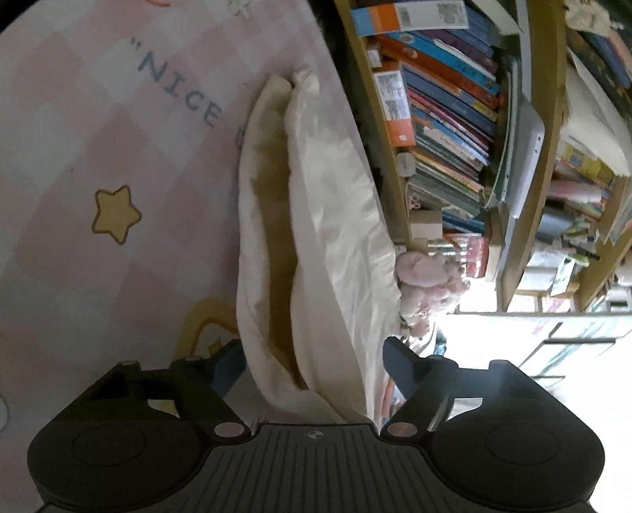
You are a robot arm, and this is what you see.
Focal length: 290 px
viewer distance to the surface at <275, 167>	19.2 centimeters
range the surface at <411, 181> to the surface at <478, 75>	27.3 centimeters
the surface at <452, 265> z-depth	70.3 centimeters
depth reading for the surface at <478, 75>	33.6 centimeters
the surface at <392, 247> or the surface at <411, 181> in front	The surface at <392, 247>
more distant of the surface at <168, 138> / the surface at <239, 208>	The surface at <239, 208>
